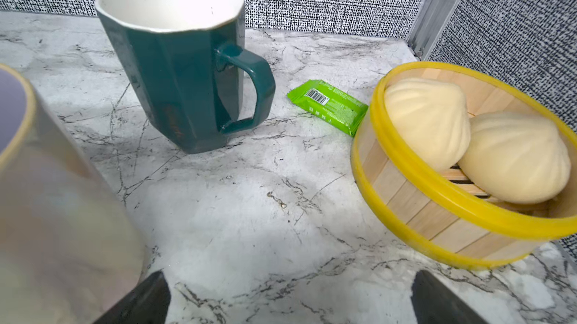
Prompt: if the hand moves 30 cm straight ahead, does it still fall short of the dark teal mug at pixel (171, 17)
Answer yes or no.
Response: no

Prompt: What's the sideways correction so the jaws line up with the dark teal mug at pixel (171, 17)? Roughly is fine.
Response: To line the gripper up with the dark teal mug at pixel (171, 17), it needs to move 9 cm left.

